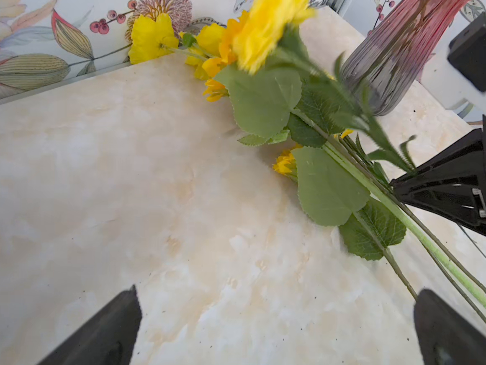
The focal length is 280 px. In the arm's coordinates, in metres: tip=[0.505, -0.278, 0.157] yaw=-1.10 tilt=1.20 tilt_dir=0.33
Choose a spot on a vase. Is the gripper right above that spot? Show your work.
Vase: at (423, 25)
Spot straight below the gripper: (206, 359)
Offset right in the picture: about 0.191 m
Offset up in the picture: about 0.311 m
Picture right, in the arm's axes = (cos(yaw), sin(yaw)) = (cos(-1.10), sin(-1.10)) = (0.454, -0.891)
Picture up, in the arm's axes = (-sin(yaw), cos(yaw)) = (0.891, 0.454)
Move = offset right * picture right + offset up * picture up = 0.191 * (0.454, -0.891) + 0.311 * (0.891, 0.454) = (0.364, -0.029) m
Target = tip + move = (0.505, -0.278) + (0.364, -0.029) = (0.869, -0.307) m
Length of the move = sqrt(0.364^2 + (-0.029)^2) = 0.365 m
Lined up (within 0.02 m)? 0.365 >= 0.02, so no
